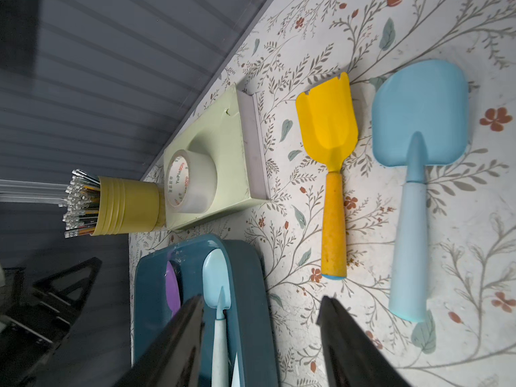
To back off from the yellow shovel at column 324, row 106, should the gripper head left or right in the camera's view?
left
If a gripper meant to grasp the leftmost of the yellow shovel at column 324, row 106 or the light blue shovel at column 420, row 106 in the image slipped onto the other one, which did it end up grasping?
the light blue shovel
Which side of centre, left or right, is the only one the light blue shovel at column 420, row 106 is absent from?
left
